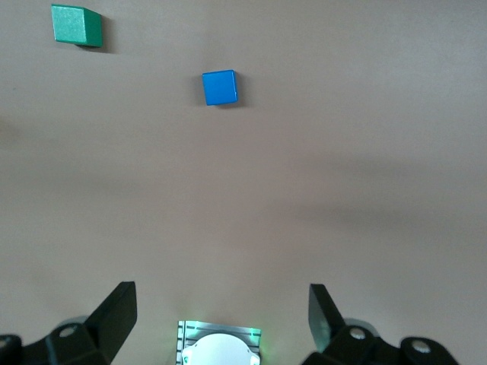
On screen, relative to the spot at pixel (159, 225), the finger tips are lower.
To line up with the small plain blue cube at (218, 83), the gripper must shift left.
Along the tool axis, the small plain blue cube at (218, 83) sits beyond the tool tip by 0.320m.
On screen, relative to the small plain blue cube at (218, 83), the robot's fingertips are lower.
